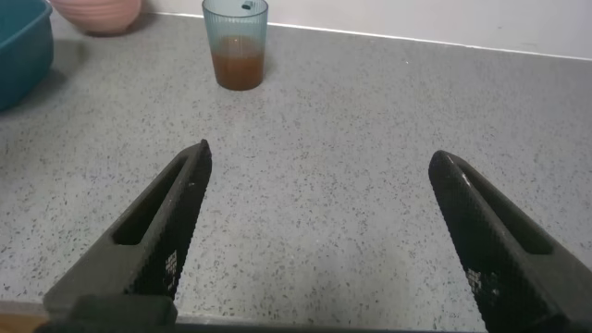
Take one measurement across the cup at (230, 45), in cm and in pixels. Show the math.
Physical span ≈ 7.3 cm
Endpoints: (209, 45), (265, 45)
Span in the image = 265 - 209 = 56 px
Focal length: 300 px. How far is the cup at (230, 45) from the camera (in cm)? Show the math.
Depth = focal length * physical span / span in the image = 300 * 7.3 / 56 = 39.1 cm
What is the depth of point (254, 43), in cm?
39.4
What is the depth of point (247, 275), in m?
0.257
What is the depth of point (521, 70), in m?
0.564
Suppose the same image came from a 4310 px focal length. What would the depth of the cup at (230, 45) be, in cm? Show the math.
Depth = focal length * physical span / span in the image = 4310 * 7.3 / 56 = 561.8 cm
